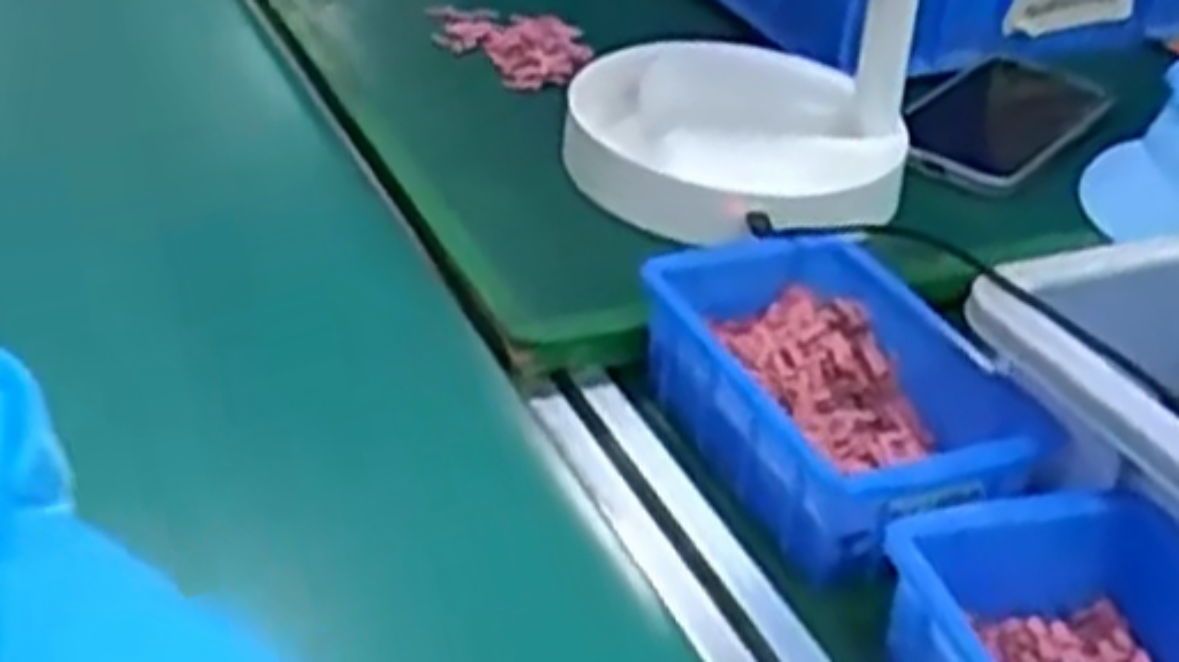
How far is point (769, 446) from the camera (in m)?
0.589
